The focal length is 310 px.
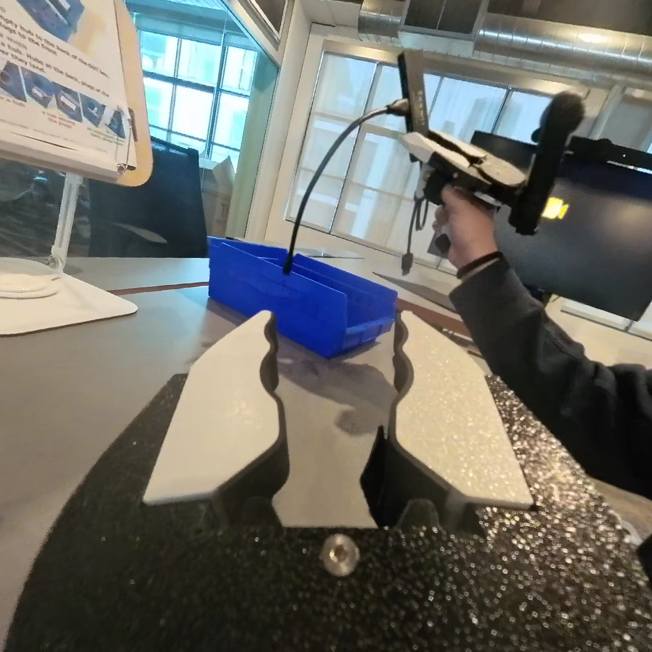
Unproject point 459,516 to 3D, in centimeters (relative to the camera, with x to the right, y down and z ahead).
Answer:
(2.7, 3.9, 6.2)

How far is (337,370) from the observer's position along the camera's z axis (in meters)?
0.433

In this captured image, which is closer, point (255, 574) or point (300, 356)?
point (255, 574)

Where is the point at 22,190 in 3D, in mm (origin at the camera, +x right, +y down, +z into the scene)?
(-2268, -1007, 2478)

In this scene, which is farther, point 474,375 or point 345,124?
point 345,124

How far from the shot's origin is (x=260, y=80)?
12.961ft

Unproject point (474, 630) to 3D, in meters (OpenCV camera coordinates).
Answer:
(0.020, 0.041, 0.040)

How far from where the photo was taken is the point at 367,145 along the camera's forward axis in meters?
4.075

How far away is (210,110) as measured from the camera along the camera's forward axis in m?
4.621

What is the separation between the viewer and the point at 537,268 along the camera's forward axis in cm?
247.2

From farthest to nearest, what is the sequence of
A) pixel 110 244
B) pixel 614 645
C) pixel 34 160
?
pixel 110 244 > pixel 34 160 > pixel 614 645

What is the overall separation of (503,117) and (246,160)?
3073 millimetres

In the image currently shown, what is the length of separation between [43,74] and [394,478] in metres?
0.513

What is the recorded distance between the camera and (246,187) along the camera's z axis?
4270 millimetres

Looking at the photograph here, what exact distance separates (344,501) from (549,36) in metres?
3.983

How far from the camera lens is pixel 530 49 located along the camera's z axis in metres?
2.746

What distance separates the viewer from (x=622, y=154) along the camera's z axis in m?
2.101

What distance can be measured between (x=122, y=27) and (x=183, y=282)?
0.353 meters

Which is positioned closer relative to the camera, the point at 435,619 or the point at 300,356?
the point at 435,619

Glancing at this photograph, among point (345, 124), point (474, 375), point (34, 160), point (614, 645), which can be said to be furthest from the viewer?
point (345, 124)

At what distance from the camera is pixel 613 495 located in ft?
5.297

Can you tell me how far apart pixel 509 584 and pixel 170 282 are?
635 mm

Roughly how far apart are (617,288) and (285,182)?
3.840 metres
